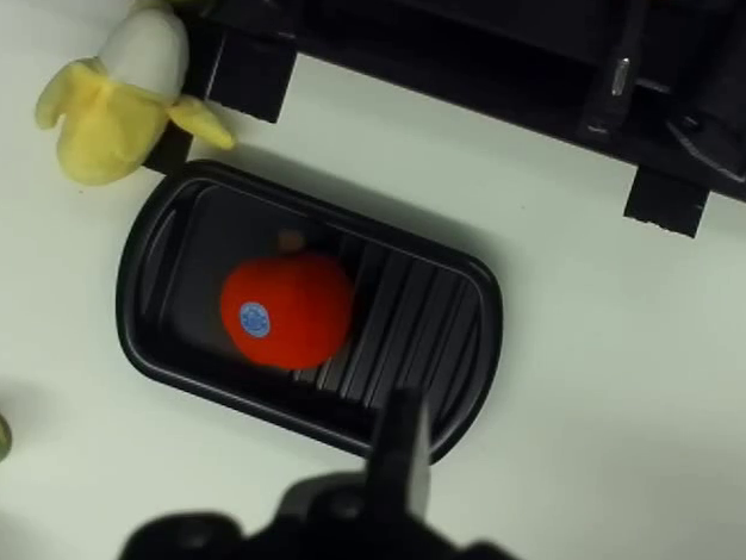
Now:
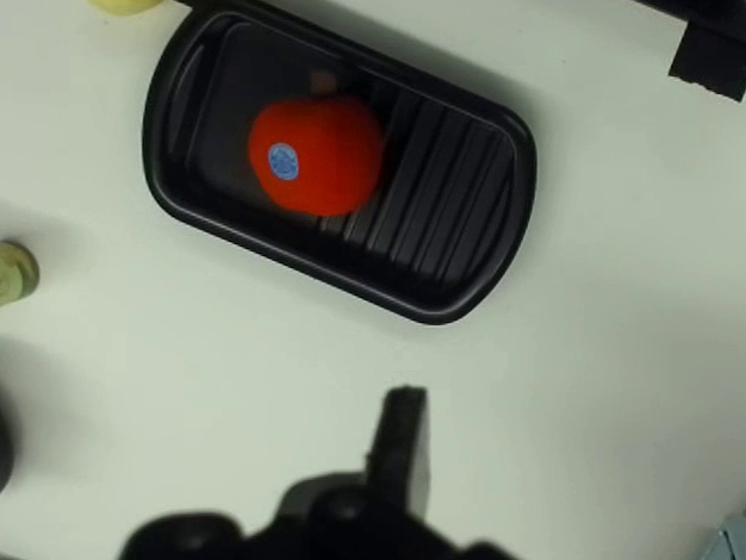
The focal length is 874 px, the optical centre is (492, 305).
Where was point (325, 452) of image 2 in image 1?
out of view
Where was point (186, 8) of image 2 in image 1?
[159, 176]
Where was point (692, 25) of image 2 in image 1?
[642, 169]
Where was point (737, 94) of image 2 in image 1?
[690, 231]
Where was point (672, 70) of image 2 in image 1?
[627, 211]
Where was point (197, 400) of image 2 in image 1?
out of view
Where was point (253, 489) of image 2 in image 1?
out of view
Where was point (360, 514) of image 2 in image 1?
on the gripper
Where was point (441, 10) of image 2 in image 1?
[403, 166]
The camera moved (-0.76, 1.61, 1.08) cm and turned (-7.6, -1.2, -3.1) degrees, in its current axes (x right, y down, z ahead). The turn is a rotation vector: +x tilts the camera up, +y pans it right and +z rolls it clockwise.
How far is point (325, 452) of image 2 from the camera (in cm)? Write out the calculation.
In image 1: out of view, so can't triangulate
Depth by eye ≈ 64.5 cm
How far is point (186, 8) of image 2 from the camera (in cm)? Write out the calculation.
In image 1: (159, 176)
Lens distortion: small
With the camera's turn undone = (159, 176) rotated by (7.6, 1.2, 3.1) degrees = (181, 38)
Parallax in y = 38 - 8 = 30 px
Pixels from centre = 38 - 305 = -267 px
Depth = (focal length × move down - pixels from centre × move ahead) / parallax = (874 × 1.61 - (-267) × 1.08) / 30 = (1407.14 - (-288.36)) / 30 = 1695.5 / 30 = 56.5 cm
